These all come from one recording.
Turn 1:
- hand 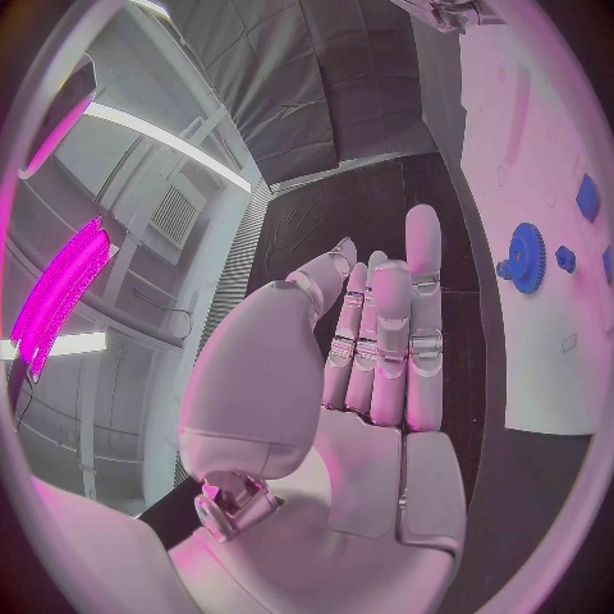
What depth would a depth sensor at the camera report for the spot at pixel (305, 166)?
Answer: I'd say 1.21 meters.
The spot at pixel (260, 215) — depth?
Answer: Looks like 1.36 meters.
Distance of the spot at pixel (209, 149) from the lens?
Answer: Somewhere near 1.88 meters.
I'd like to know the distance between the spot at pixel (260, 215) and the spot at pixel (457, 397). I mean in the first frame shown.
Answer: About 1.60 meters, straight-line.
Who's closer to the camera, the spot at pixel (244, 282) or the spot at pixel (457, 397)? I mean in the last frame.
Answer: the spot at pixel (457, 397)
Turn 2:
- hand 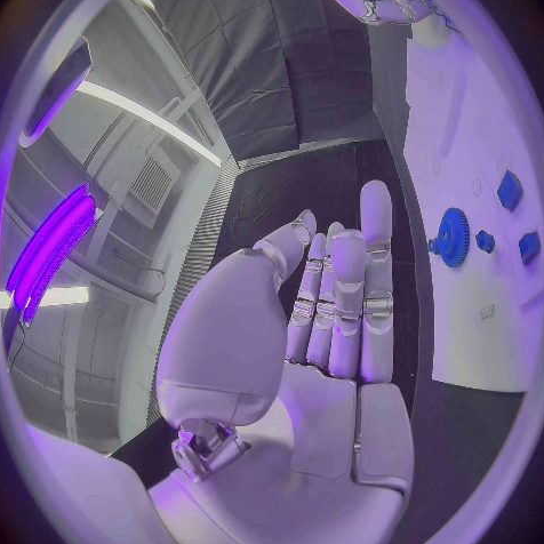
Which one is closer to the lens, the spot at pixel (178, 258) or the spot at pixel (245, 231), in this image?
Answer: Closer: the spot at pixel (245, 231)
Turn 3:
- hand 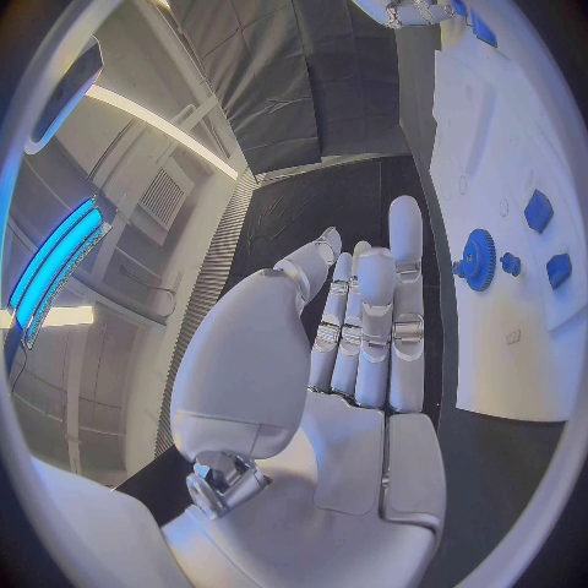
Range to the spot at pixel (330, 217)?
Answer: Roughly 0.94 meters.
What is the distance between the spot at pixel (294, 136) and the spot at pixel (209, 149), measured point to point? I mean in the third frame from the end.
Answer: Roughly 1.81 meters in a straight line.
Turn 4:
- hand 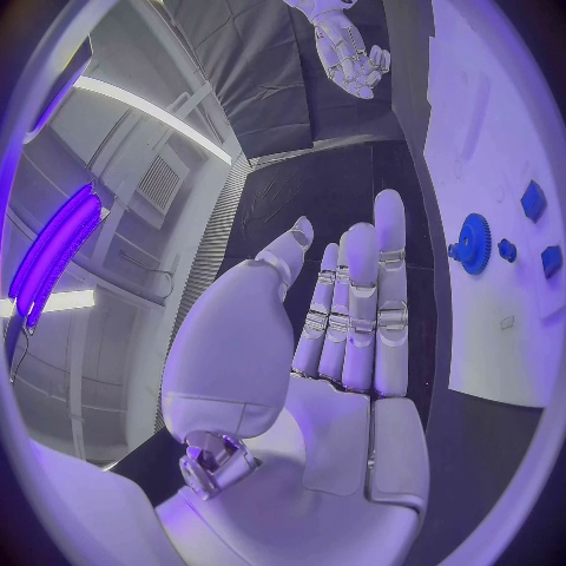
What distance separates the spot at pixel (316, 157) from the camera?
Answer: The camera is 1.05 meters from the spot at pixel (316, 157).
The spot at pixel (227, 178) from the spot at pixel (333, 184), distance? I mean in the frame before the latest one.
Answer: Roughly 1.41 meters.
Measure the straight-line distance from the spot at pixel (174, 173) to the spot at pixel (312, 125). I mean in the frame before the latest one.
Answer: approx 1.62 meters
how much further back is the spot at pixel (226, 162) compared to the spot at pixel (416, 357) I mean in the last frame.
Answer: Around 1.12 meters, I think.
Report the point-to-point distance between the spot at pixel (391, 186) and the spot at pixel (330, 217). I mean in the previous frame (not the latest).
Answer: Best guess: 0.42 meters.
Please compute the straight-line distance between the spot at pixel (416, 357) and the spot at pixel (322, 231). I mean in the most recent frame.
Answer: They're about 0.68 meters apart.
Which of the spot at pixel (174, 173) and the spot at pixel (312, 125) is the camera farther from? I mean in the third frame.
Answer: Probably the spot at pixel (174, 173).
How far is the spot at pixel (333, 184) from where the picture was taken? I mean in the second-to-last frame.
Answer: 1.02 meters.
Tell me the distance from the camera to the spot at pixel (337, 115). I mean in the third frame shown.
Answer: Somewhere near 0.90 meters.
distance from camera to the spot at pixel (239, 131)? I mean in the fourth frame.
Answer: 1.15 meters, roughly.
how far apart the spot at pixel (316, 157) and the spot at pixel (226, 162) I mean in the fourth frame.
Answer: They're about 1.18 meters apart.
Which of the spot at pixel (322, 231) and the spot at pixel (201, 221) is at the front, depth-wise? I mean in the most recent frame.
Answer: The spot at pixel (322, 231) is nearer the lens.
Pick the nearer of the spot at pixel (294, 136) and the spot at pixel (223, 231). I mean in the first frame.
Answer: The spot at pixel (294, 136), I think.
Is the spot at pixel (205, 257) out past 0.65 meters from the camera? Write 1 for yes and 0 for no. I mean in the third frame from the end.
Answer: 1
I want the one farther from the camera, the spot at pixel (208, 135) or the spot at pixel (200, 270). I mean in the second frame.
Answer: Looks like the spot at pixel (208, 135).
